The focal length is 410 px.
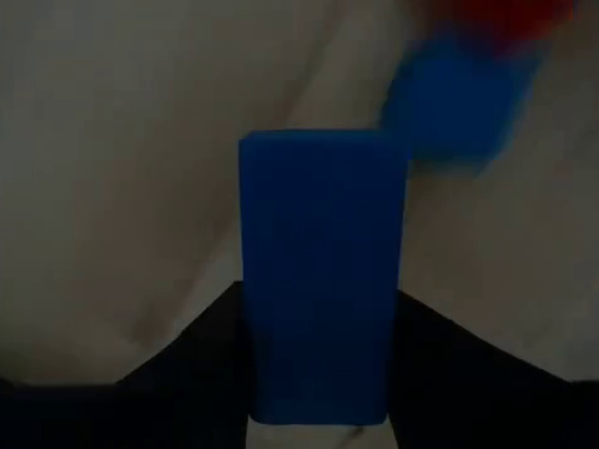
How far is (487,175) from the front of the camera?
154 mm

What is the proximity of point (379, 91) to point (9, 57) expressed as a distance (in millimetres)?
132

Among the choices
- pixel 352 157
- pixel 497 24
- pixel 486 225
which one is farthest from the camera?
pixel 486 225

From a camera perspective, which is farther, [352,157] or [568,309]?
[568,309]

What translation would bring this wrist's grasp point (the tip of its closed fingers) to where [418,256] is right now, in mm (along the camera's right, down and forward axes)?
(43, -8, 52)

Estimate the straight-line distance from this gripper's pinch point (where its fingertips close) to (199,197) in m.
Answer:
0.07

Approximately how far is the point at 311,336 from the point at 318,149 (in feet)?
0.12

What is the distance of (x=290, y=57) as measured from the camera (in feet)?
0.46

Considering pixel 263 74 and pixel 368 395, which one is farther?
pixel 263 74

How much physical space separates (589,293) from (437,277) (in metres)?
0.06

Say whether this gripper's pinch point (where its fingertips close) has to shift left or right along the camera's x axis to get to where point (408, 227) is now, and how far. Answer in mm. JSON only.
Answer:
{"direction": "right", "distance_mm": 38}

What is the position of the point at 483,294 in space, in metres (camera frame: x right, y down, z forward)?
(0.074, 0.028, 0.167)

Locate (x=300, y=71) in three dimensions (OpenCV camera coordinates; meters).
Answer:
(0.000, -0.054, 0.142)

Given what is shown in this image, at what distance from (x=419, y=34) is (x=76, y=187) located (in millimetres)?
136

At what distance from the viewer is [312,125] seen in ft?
0.48

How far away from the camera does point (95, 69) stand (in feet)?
0.46

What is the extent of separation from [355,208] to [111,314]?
130 millimetres

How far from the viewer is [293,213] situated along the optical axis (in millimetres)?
74

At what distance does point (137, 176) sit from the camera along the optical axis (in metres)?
0.15

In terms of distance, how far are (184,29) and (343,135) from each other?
9.6 cm

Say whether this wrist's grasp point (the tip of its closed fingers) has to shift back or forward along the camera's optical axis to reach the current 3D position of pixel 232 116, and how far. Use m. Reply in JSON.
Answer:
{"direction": "forward", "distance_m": 0.035}

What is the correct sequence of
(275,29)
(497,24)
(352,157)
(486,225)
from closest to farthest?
(352,157) < (497,24) < (275,29) < (486,225)

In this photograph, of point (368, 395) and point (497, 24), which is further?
point (497, 24)

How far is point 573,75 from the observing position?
0.15 metres

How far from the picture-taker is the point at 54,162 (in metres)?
0.15

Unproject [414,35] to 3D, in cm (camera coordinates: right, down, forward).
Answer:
(3.9, -6.5, 14.1)

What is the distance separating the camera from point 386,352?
0.08 m
